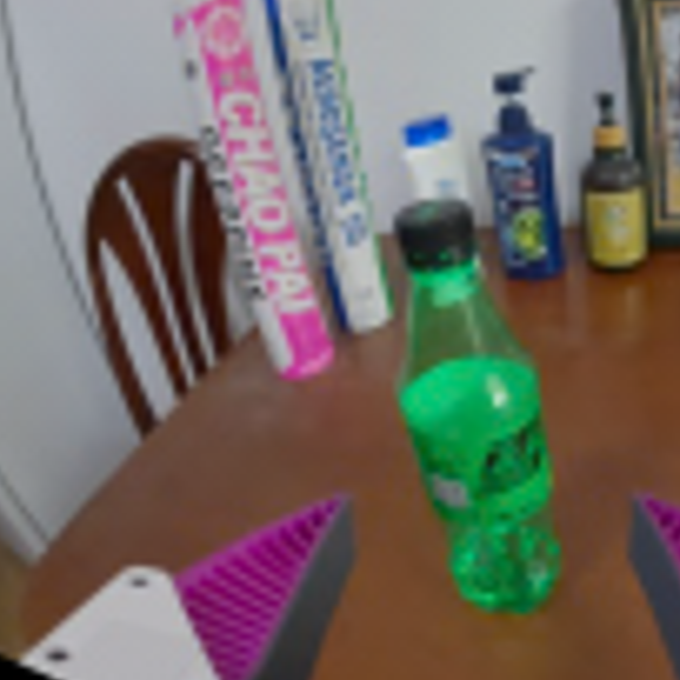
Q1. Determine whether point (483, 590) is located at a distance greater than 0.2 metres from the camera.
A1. yes

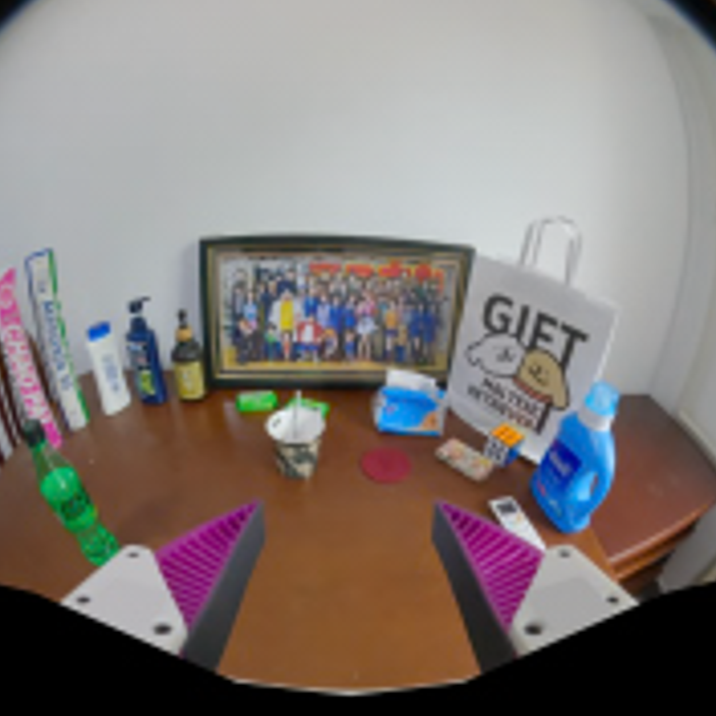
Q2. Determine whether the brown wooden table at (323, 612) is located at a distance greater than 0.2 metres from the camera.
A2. yes

